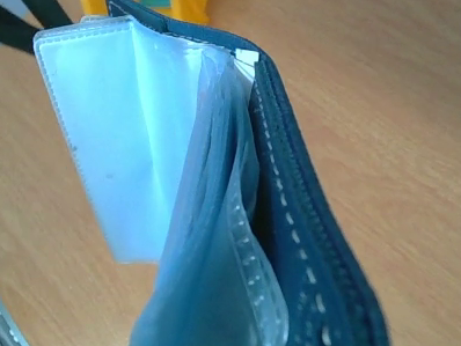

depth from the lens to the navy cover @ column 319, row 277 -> The camera is 0.063 meters from the navy cover @ column 319, row 277.
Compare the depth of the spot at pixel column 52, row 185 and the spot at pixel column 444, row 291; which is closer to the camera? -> The spot at pixel column 444, row 291 is closer.
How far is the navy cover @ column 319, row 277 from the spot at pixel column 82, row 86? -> About 0.094 meters apart.
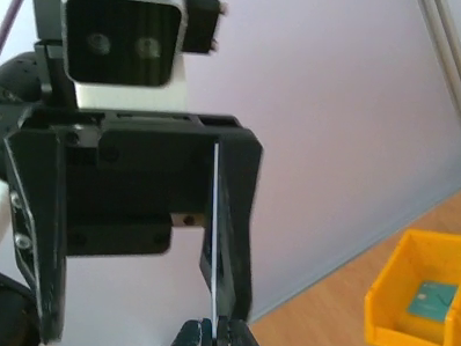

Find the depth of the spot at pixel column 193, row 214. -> The depth is 0.215 meters.
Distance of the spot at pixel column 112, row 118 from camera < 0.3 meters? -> Yes.
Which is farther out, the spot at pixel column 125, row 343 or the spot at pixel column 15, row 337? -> I'd go with the spot at pixel column 125, row 343.
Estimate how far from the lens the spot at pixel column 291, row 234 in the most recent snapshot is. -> I'd say 0.861 meters.
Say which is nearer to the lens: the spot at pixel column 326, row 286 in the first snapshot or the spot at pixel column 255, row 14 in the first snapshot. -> It looks like the spot at pixel column 326, row 286 in the first snapshot is nearer.
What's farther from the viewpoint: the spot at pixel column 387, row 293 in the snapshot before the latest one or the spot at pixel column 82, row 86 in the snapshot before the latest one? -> I'd go with the spot at pixel column 387, row 293 in the snapshot before the latest one.
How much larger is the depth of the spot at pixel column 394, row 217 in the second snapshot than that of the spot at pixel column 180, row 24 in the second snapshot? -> Looks like 0.741 meters.
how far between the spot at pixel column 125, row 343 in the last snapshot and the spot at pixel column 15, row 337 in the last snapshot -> Roughly 0.488 meters.
